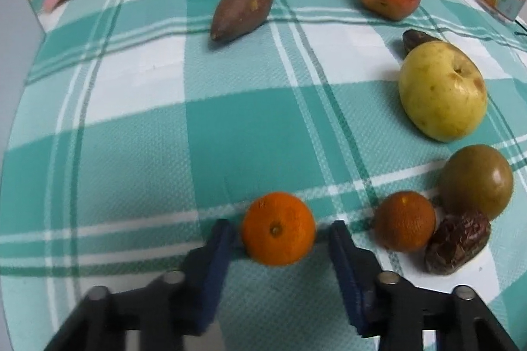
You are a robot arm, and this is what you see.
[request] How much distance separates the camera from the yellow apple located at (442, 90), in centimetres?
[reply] 13.2 centimetres
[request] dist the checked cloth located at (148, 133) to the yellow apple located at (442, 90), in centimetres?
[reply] 17.7 centimetres
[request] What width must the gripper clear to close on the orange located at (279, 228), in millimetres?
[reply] 31 millimetres
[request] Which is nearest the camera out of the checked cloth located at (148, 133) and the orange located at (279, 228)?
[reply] The orange
